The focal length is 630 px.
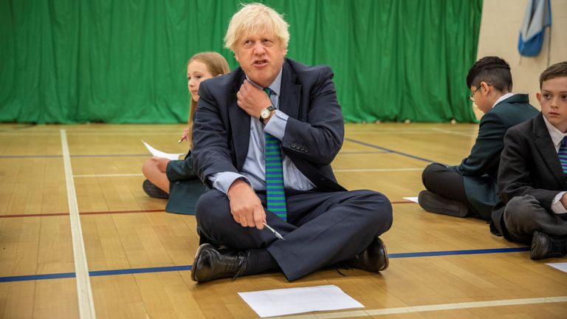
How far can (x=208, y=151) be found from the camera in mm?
2186

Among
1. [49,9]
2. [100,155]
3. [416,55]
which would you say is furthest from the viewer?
[416,55]

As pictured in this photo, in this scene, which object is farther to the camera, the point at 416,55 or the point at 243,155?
the point at 416,55

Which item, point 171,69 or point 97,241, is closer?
point 97,241

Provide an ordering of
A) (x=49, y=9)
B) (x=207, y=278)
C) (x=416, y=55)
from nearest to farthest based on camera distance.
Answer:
1. (x=207, y=278)
2. (x=49, y=9)
3. (x=416, y=55)

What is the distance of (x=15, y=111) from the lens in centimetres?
694

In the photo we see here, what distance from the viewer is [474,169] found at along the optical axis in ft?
9.99

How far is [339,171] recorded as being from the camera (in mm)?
4449

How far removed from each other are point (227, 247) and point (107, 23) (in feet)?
18.6

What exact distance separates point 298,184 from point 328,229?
27cm

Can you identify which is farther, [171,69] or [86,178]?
[171,69]

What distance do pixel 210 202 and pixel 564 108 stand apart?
142 cm

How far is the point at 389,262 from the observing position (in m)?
2.37

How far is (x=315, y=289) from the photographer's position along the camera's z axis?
1998mm

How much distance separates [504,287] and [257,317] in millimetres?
871

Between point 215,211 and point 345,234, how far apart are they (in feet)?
1.44

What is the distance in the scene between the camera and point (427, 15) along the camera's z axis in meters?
8.59

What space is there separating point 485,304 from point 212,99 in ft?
3.76

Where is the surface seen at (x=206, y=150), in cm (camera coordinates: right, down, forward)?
(-27, -3, 219)

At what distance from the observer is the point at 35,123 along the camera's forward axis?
7.03m

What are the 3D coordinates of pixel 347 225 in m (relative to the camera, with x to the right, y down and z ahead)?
(0.21, 0.22, 2.12)

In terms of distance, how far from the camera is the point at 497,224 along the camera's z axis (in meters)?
2.71

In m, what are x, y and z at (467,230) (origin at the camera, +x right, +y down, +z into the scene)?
(0.84, 0.33, 2.89)
